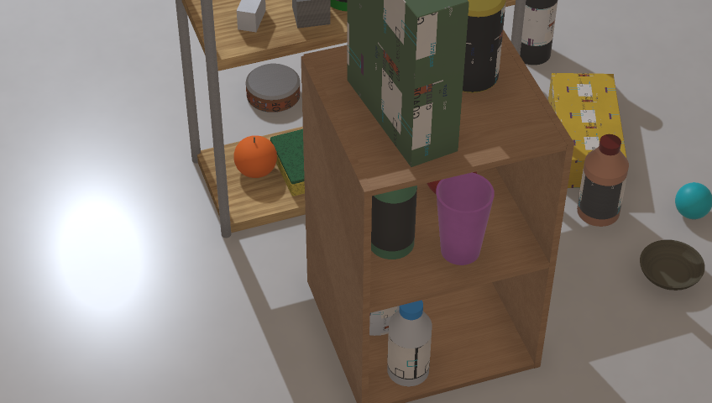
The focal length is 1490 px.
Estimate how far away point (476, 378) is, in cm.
196.5
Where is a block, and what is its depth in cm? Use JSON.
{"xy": [250, 14], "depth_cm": 194.2}
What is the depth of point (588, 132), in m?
2.22
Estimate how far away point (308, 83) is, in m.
1.79
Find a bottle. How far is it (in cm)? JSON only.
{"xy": [409, 345], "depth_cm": 189.4}
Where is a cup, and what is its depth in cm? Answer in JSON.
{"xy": [463, 216], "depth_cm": 175.7}
